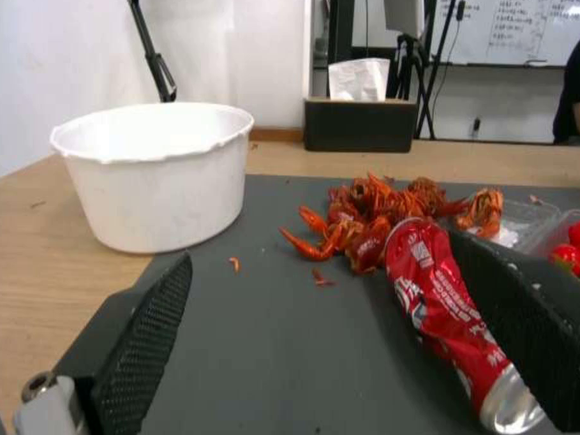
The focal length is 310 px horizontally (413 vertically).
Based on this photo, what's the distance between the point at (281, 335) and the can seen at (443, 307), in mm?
122 millimeters
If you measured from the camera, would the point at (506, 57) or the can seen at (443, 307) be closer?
the can seen at (443, 307)
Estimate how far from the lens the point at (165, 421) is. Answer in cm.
19.5 centimeters
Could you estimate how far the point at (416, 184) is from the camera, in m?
0.428 meters
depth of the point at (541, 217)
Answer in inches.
16.0 inches
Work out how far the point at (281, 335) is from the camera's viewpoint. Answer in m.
0.251 meters
